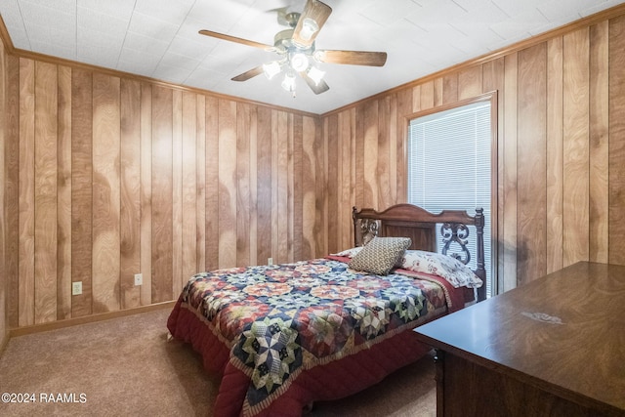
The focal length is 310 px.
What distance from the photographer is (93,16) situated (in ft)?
7.24

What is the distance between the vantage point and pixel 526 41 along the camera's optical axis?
8.24ft

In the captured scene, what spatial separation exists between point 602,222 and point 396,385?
6.03 ft

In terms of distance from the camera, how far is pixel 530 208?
2525 mm

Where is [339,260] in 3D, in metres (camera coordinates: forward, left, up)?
(3.28, -0.28, -0.55)

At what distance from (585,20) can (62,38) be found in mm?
3991

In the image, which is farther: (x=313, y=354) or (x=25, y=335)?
(x=25, y=335)

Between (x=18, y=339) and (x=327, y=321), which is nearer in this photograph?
(x=327, y=321)

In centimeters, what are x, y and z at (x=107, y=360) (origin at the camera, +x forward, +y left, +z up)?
(233, 154, -114)

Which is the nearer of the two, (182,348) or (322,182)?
(182,348)

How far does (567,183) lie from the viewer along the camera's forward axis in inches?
92.2

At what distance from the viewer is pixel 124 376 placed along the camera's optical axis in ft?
6.96

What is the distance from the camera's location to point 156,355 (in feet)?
7.93

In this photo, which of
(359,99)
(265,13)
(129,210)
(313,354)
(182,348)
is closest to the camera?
(313,354)

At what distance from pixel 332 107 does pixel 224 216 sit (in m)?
2.07

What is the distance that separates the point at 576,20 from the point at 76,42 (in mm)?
3874

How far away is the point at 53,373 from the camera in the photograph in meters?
2.15

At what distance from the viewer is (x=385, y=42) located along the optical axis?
2547 millimetres

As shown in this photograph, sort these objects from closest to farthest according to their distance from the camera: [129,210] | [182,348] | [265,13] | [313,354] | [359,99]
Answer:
[313,354] → [265,13] → [182,348] → [129,210] → [359,99]

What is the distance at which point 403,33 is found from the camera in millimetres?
2426

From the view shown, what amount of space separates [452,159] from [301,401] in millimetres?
2610

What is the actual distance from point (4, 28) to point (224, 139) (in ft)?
6.54

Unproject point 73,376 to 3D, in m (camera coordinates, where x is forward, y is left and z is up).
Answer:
(2.12, 1.63, -1.14)
